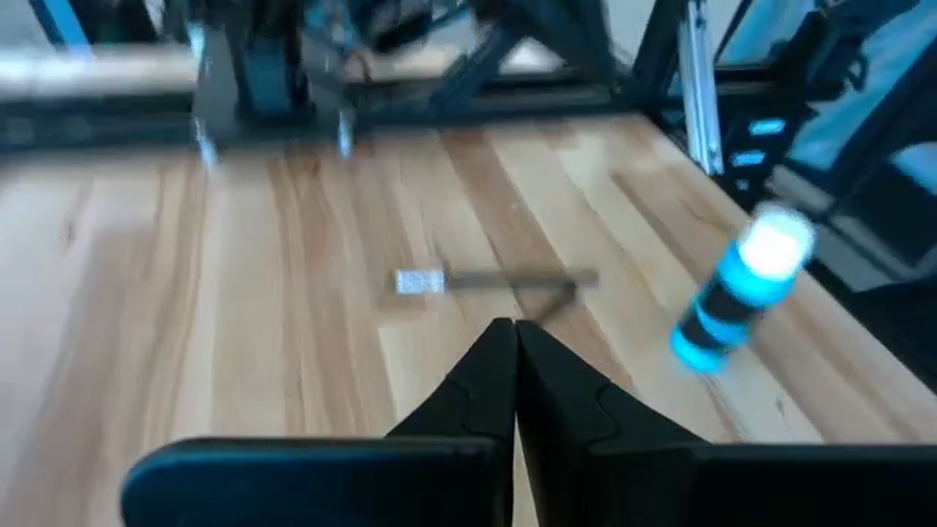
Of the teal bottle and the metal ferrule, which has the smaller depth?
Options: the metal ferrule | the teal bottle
the teal bottle
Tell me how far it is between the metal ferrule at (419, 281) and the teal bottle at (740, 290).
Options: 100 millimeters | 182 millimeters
182 millimeters
